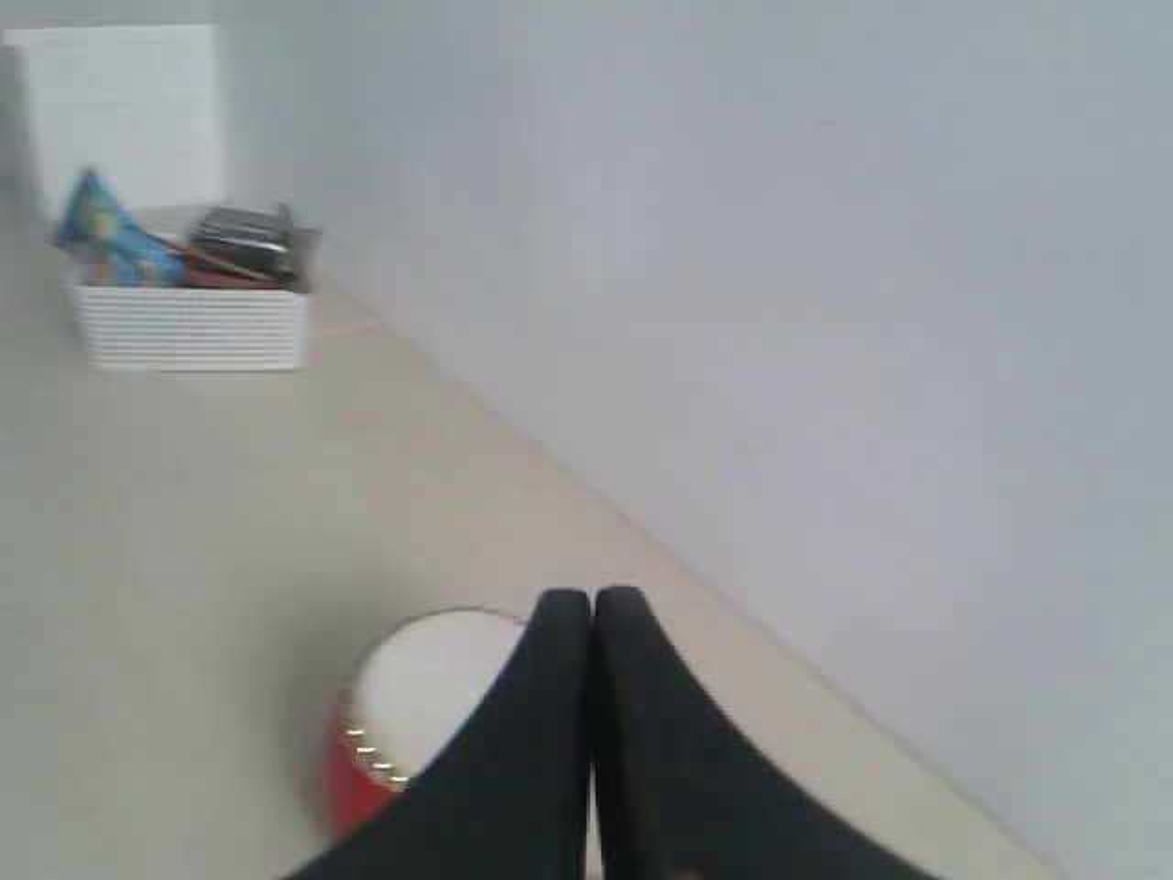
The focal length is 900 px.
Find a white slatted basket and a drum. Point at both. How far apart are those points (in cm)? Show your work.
White slatted basket: pixel (187, 329), depth ≈ 87.8 cm
Drum: pixel (411, 715), depth ≈ 44.8 cm
Offset in the image plane ≈ 37.2 cm
Depth offset = 87.8 - 44.8 = 43.0 cm
Straight-line distance = √(offset in the image plane² + depth offset²) = √(37.2² + 43.0²) = 56.9 cm
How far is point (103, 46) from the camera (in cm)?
106.5
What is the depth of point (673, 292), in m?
0.64
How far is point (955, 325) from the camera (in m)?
0.47
